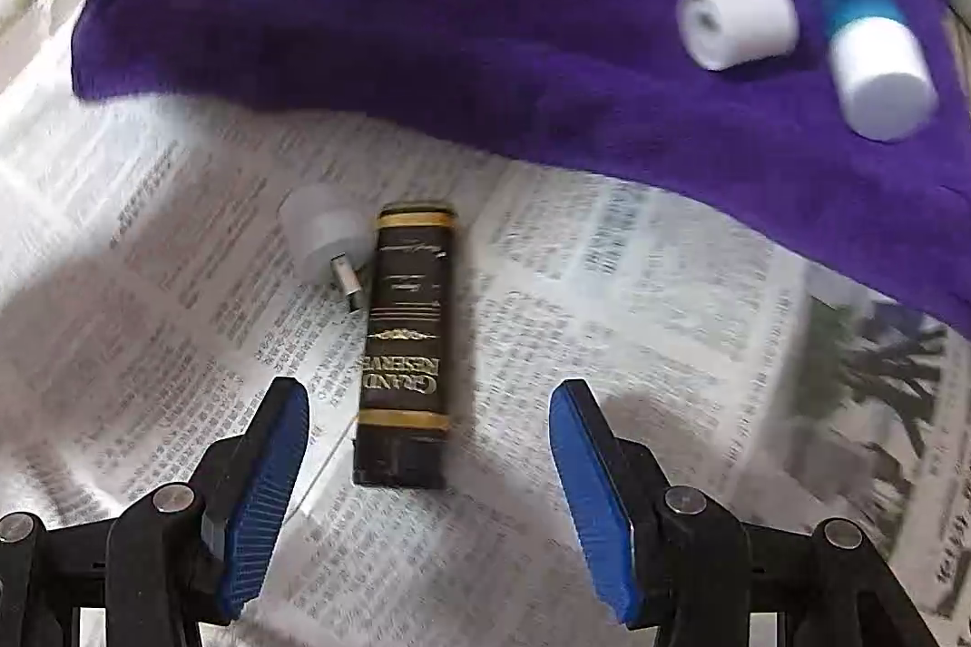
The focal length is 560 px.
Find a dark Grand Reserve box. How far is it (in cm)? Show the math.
Pixel: (407, 340)
Edges: (365, 341), (451, 348)
Size in pixels = √((451 − 365)² + (348 − 341)²) = 86 px
Real size ≈ 2.2 cm
Depth = focal length × real size ÷ size in pixels = 560 × 2.2 ÷ 86 = 14.3 cm
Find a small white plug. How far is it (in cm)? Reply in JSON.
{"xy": [318, 236], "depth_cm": 14.2}
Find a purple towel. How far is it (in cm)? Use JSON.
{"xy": [508, 13], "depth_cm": 19.1}
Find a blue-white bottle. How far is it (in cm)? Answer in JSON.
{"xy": [871, 40], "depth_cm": 12.7}
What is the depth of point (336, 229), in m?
0.142
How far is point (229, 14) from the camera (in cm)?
17.1
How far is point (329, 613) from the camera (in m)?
0.115
